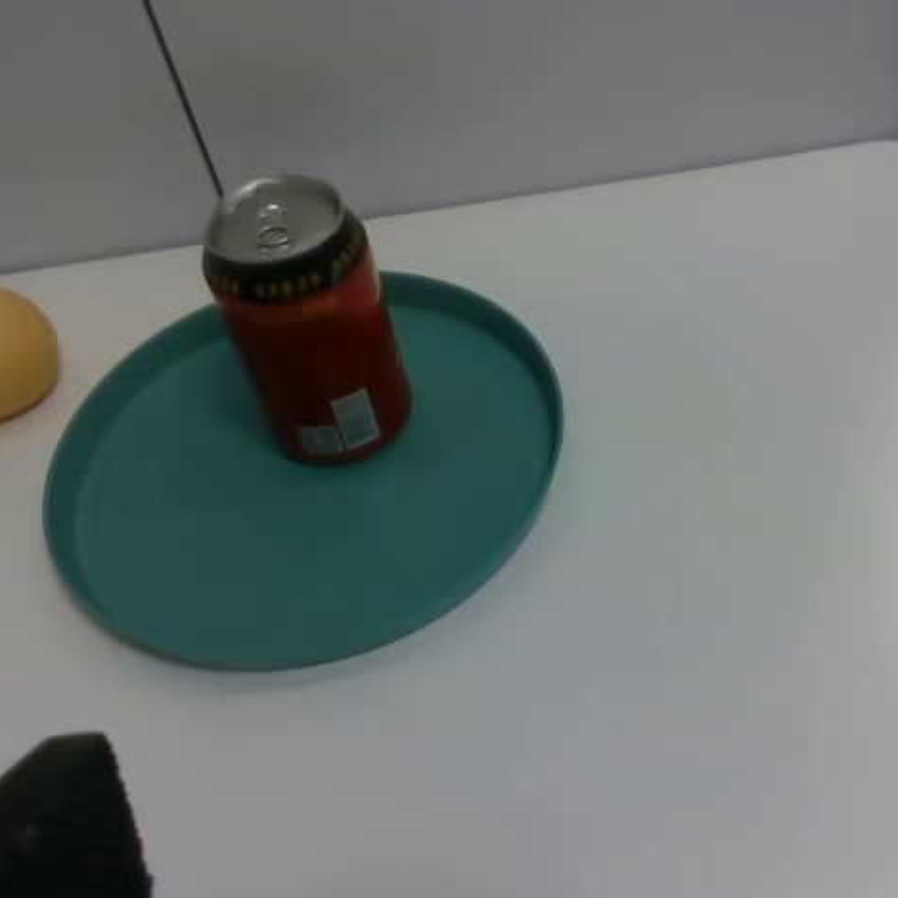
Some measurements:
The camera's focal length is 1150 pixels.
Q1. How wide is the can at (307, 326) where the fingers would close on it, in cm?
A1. 5.9 cm

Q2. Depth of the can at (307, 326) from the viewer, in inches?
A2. 16.9 in

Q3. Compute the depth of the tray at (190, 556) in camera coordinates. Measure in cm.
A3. 46.1 cm

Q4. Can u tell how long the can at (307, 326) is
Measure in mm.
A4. 117 mm

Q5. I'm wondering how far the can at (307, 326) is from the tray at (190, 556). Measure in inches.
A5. 4.2 in

